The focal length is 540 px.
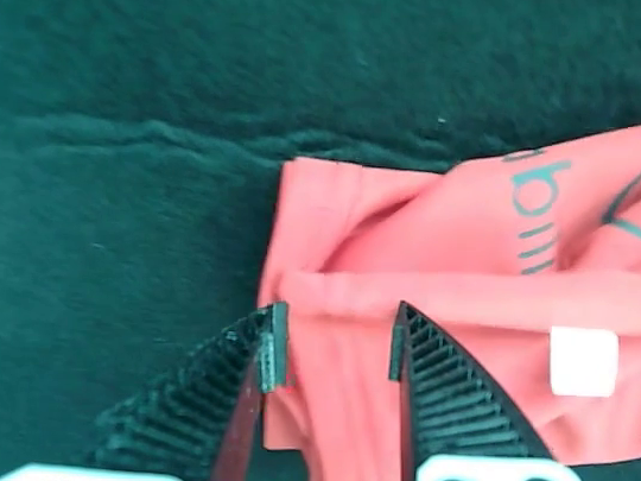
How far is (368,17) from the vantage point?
0.467ft

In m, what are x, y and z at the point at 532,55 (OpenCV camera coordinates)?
(0.058, -0.051, 0.148)

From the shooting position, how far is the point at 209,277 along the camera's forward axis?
16.3 centimetres

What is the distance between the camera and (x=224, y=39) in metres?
0.14

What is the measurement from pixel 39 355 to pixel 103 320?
1.02 inches

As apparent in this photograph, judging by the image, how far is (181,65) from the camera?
145 mm

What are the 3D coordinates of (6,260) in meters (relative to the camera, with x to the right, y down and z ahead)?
(-0.092, 0.006, 0.160)

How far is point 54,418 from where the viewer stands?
0.592 feet

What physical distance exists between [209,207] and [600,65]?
0.12 metres

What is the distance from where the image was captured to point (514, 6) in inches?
5.65

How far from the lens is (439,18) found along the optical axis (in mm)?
143

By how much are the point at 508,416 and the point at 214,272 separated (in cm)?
9.8

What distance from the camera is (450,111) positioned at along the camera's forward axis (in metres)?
0.15

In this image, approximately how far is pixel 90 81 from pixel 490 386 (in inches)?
4.87
